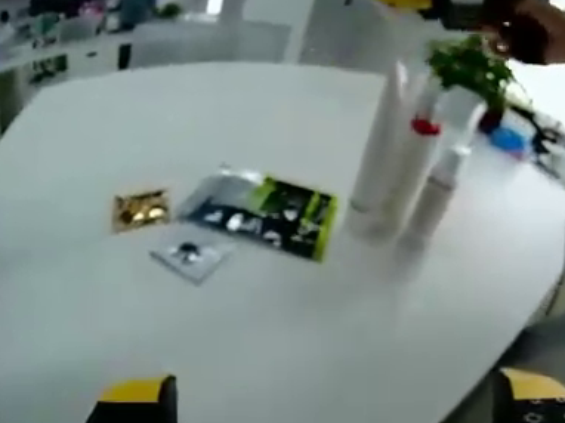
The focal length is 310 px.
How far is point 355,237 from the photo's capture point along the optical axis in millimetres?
325

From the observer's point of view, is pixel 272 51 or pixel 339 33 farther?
pixel 339 33

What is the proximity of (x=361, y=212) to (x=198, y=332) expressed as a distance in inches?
7.68

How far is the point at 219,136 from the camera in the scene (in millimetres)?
491

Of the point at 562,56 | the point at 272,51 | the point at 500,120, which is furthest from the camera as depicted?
the point at 272,51

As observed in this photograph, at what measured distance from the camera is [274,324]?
0.740 ft

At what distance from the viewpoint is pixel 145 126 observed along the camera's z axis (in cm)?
50.1

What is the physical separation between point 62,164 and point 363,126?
57.1 centimetres

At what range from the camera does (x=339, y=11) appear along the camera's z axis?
2.813 m

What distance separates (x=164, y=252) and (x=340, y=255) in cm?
16.8

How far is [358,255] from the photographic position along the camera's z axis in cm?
30.3

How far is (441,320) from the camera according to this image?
24.3cm

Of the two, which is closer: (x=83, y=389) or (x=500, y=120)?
(x=83, y=389)

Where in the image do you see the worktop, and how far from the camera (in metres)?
(266, 369), 0.194 metres

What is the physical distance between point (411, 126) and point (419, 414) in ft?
0.861

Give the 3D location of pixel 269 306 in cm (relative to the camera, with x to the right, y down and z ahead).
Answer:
(-1.1, 7.4, 23.9)

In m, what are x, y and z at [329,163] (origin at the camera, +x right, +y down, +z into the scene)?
(0.068, -0.072, 0.462)

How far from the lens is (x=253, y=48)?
180.7 centimetres

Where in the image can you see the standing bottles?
[392,161]
